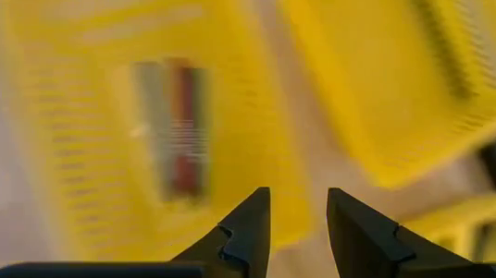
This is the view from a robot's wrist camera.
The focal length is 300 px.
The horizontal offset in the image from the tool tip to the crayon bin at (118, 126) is 10.9 cm to the left.
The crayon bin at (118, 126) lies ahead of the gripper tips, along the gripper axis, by 8.5 cm.
